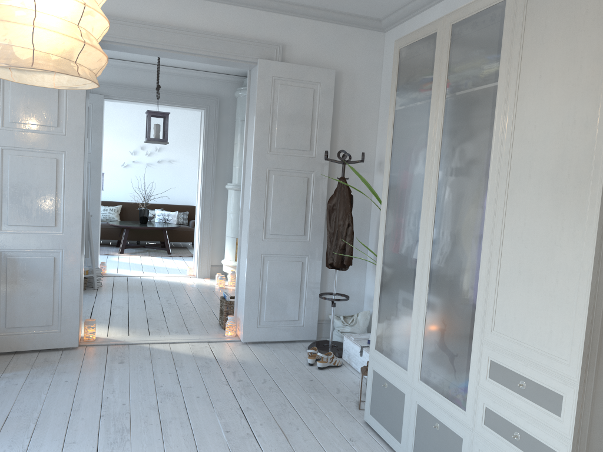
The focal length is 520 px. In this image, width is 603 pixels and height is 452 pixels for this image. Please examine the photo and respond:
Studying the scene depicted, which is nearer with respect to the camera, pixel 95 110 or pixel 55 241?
pixel 55 241

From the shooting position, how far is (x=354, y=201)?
4665mm

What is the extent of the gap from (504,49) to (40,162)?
124 inches

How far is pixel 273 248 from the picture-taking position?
4383mm

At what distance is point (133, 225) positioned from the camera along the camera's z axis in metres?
9.24

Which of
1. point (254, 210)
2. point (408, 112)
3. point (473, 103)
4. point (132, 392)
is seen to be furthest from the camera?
point (408, 112)

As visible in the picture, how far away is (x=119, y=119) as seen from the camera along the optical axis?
1048 centimetres

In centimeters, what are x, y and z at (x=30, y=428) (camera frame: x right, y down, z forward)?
(-141, 100, 271)

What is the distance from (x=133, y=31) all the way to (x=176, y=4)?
403mm

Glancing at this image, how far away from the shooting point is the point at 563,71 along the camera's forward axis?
1751 millimetres

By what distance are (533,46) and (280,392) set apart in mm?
2489

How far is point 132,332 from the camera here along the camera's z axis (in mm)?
4527

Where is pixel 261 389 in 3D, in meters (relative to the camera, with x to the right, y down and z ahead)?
(-0.27, 1.02, 3.44)

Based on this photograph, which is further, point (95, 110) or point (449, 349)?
point (95, 110)

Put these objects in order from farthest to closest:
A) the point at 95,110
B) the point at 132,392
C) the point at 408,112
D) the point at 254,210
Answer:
1. the point at 95,110
2. the point at 408,112
3. the point at 254,210
4. the point at 132,392

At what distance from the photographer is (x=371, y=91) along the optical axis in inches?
181

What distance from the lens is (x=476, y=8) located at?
86.6 inches

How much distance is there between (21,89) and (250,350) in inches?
101

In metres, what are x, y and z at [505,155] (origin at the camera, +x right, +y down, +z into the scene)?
(0.78, -0.31, 2.00)

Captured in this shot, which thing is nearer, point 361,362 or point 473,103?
point 361,362

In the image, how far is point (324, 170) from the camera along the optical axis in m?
4.45

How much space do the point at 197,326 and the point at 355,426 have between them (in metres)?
2.25

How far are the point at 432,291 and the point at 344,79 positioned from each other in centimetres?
202
